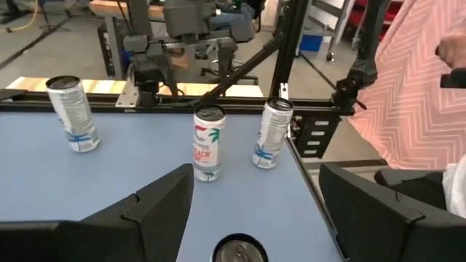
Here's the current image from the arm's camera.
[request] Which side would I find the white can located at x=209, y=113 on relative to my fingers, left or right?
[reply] left
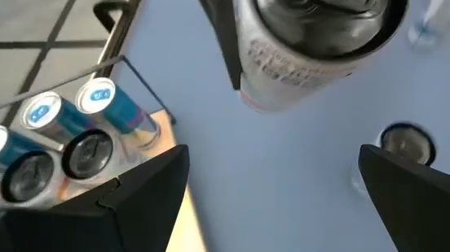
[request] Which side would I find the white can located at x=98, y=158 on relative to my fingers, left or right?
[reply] left
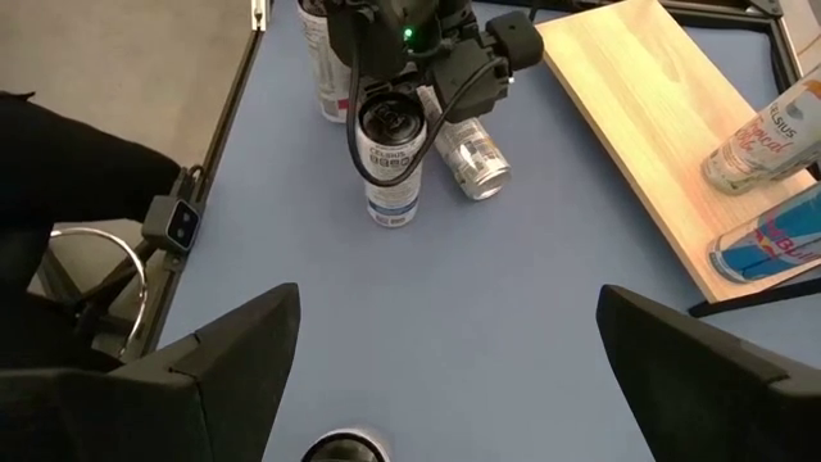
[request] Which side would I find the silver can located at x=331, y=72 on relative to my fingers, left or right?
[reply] left
